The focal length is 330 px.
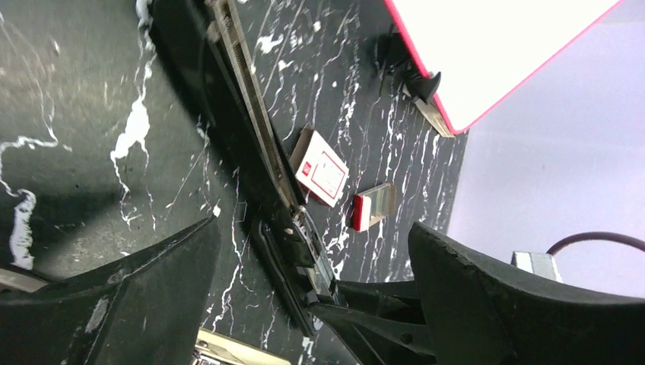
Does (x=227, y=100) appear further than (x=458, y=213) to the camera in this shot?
No

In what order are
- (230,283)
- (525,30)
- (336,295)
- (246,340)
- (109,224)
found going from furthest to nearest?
(525,30) > (336,295) > (246,340) > (230,283) > (109,224)

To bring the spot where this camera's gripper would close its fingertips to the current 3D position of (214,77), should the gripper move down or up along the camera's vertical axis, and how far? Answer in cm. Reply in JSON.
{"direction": "up", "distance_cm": 6.9}

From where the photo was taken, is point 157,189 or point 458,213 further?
point 458,213

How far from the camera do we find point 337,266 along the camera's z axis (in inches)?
13.47

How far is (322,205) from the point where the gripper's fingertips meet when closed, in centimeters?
14.7

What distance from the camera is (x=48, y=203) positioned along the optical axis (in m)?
0.130

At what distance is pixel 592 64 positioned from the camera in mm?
661

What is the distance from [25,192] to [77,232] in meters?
0.025

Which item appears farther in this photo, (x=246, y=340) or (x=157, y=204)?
(x=246, y=340)

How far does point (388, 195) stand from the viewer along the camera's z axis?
396mm

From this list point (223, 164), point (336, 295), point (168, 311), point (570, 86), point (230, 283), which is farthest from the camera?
point (570, 86)

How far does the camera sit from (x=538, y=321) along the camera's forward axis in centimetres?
6.0

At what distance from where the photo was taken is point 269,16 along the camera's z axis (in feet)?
0.668

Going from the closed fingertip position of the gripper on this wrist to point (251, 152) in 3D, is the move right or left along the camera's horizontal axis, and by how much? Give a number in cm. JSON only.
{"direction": "left", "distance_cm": 3.4}

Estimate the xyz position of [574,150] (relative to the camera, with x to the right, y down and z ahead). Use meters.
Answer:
(0.530, -0.071, 0.667)

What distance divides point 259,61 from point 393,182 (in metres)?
0.267

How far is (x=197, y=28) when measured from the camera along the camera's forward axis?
5.58 inches

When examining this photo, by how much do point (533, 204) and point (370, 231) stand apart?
0.506 metres

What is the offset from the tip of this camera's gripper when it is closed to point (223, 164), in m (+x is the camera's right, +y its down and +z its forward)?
(-0.053, -0.030, 0.047)

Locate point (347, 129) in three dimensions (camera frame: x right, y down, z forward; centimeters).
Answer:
(2.8, -5.2, 30.4)

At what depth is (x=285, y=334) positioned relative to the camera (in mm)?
286

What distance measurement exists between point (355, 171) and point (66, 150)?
247 mm

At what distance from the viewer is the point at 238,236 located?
219 millimetres

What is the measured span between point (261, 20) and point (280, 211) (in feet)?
0.387

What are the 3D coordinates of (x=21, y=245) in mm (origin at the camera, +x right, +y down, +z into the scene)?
(-114, 23, 125)
